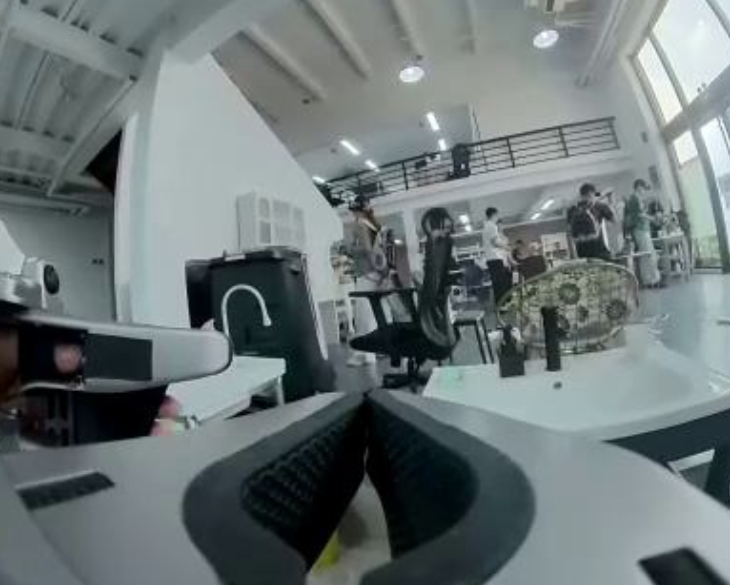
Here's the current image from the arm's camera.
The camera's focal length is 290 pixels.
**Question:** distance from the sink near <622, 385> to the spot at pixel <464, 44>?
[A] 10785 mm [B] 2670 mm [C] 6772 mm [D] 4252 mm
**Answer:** [C]

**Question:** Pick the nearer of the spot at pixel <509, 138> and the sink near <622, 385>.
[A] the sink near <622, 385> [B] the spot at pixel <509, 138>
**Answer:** [A]

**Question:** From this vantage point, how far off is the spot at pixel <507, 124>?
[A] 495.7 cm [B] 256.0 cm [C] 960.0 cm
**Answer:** [A]

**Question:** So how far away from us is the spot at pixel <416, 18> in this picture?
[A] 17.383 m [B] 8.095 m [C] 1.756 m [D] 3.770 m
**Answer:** [D]

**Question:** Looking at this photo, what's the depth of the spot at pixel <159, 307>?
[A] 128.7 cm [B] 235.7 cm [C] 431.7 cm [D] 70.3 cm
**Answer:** [A]

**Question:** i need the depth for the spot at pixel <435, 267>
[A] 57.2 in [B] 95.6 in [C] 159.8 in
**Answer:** [A]

